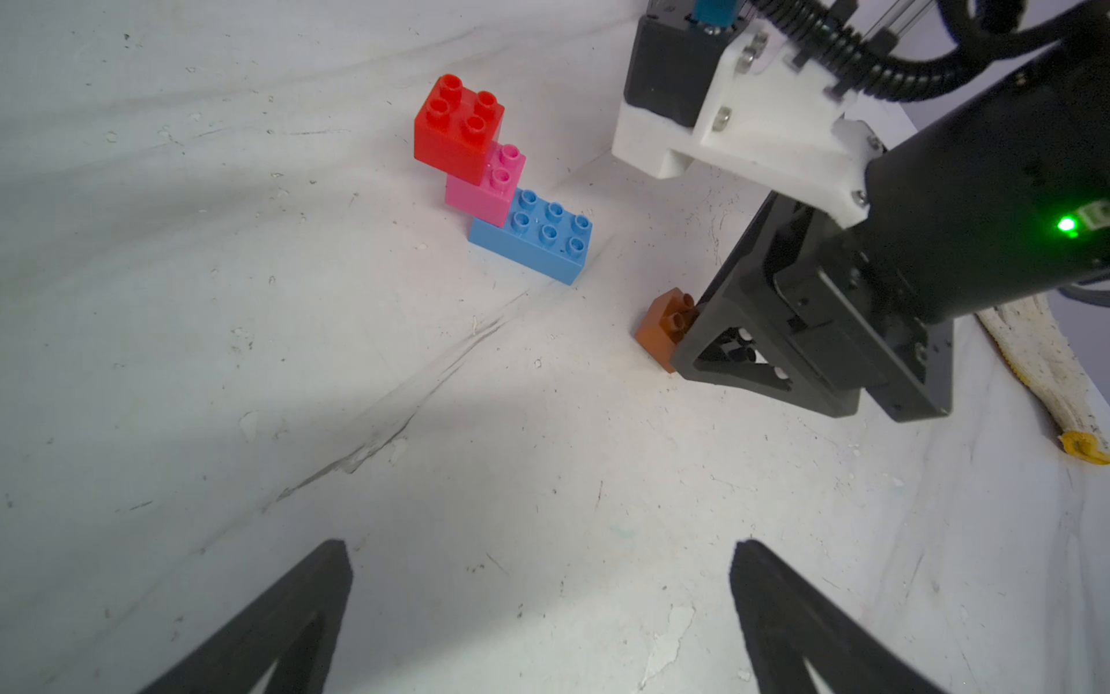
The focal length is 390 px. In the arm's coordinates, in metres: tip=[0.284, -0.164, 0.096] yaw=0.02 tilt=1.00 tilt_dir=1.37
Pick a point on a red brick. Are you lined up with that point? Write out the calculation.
Red brick: at (456, 129)
Where the gripper would land if it went straight down: (484, 563)
Gap right in the image ≈ -0.037 m
Gap up in the image ≈ 0.155 m
Image right, in the arm's axes = (cos(yaw), sin(yaw)) = (cos(0.02), sin(0.02)) = (1.000, 0.020)
Image up, in the arm's axes = (-sin(yaw), cos(yaw)) = (-0.020, 1.000)
Move = gap right × image right + gap up × image up = -0.037 × (1.000, 0.020) + 0.155 × (-0.020, 1.000) = (-0.040, 0.154) m
Goal = tip + move = (0.284, -0.164) + (-0.040, 0.154) = (0.244, -0.010) m
Distance to move = √((-0.040)² + 0.154²) = 0.159 m
Lined up (within 0.02 m)? 0.159 ≥ 0.02, so no
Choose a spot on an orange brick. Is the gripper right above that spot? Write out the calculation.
Orange brick: at (664, 328)
Where the gripper would land if it went straight down: (484, 563)
Gap right in the image ≈ 0.085 m
Gap up in the image ≈ 0.105 m
Image right, in the arm's axes = (cos(yaw), sin(yaw)) = (cos(0.02), sin(0.02)) = (1.000, 0.020)
Image up, in the arm's axes = (-sin(yaw), cos(yaw)) = (-0.020, 1.000)
Move = gap right × image right + gap up × image up = 0.085 × (1.000, 0.020) + 0.105 × (-0.020, 1.000) = (0.083, 0.107) m
Goal = tip + move = (0.284, -0.164) + (0.083, 0.107) = (0.367, -0.057) m
Distance to move = √(0.083² + 0.107²) = 0.135 m
Lined up (within 0.02 m)? 0.135 ≥ 0.02, so no
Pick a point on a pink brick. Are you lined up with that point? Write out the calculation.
Pink brick: at (486, 185)
Where the gripper would land if it went straight down: (484, 563)
Gap right in the image ≈ -0.019 m
Gap up in the image ≈ 0.148 m
Image right, in the arm's axes = (cos(yaw), sin(yaw)) = (cos(0.02), sin(0.02)) = (1.000, 0.020)
Image up, in the arm's axes = (-sin(yaw), cos(yaw)) = (-0.020, 1.000)
Move = gap right × image right + gap up × image up = -0.019 × (1.000, 0.020) + 0.148 × (-0.020, 1.000) = (-0.022, 0.148) m
Goal = tip + move = (0.284, -0.164) + (-0.022, 0.148) = (0.262, -0.016) m
Distance to move = √((-0.022)² + 0.148²) = 0.150 m
Lined up (within 0.02 m)? 0.150 ≥ 0.02, so no
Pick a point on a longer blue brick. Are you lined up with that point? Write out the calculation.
Longer blue brick: at (534, 240)
Where the gripper would land if it went straight down: (484, 563)
Gap right in the image ≈ 0.011 m
Gap up in the image ≈ 0.142 m
Image right, in the arm's axes = (cos(yaw), sin(yaw)) = (cos(0.02), sin(0.02)) = (1.000, 0.020)
Image up, in the arm's axes = (-sin(yaw), cos(yaw)) = (-0.020, 1.000)
Move = gap right × image right + gap up × image up = 0.011 × (1.000, 0.020) + 0.142 × (-0.020, 1.000) = (0.008, 0.142) m
Goal = tip + move = (0.284, -0.164) + (0.008, 0.142) = (0.292, -0.022) m
Distance to move = √(0.008² + 0.142²) = 0.142 m
Lined up (within 0.02 m)? 0.142 ≥ 0.02, so no
